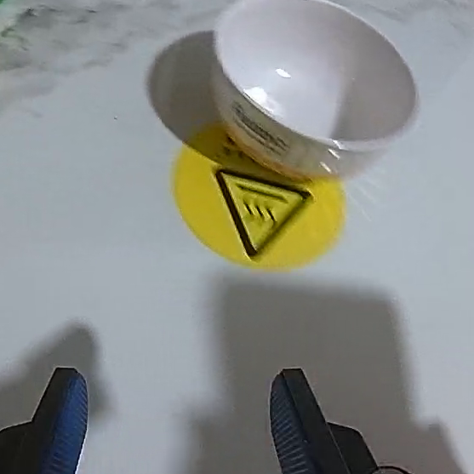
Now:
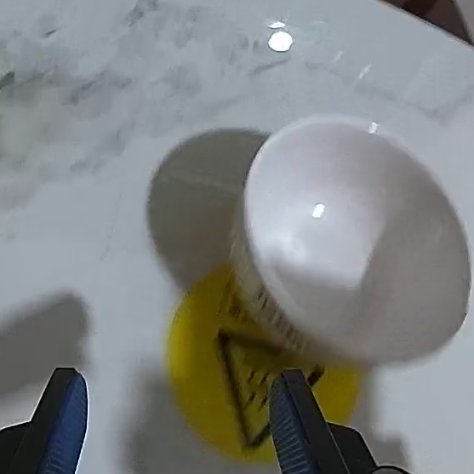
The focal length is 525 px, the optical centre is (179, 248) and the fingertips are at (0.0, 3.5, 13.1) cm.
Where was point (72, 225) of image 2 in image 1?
[89, 103]
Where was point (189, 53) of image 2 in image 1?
out of view
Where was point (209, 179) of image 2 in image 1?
[198, 66]
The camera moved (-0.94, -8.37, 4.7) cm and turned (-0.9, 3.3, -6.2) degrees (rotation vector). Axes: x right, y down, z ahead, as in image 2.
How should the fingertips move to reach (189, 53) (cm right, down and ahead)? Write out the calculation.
Match in image 1: out of view, so can't triangulate
Depth ≈ 30.4 cm
Right of the camera ≈ 0.6 cm
Down from the camera ≈ -11.9 cm
From the fingertips = (right, down, depth) − fingertips = (0.6, -11.9, 30.4) − (0.0, 3.5, 13.1) = (0.6, -15.4, 17.3) cm
Is that point where the fingertips would close? no
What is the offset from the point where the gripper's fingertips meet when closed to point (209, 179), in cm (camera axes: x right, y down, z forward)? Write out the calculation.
Match in image 1: (198, 66)
Lens distortion: too large to triangulate
Depth ≈ 26.9 cm
Right of the camera = (x − centre x) × depth / focal length = (209 − 179) × 26.9 / 525 = 1.5 cm
Down from the camera = (y − centre y) × depth / focal length = (179 − 248) × 26.9 / 525 = -3.5 cm
From the fingertips = (right, down, depth) − fingertips = (1.5, -3.5, 26.9) − (0.0, 3.5, 13.1) = (1.5, -7.0, 13.8) cm
Is that point where the fingertips would close? no
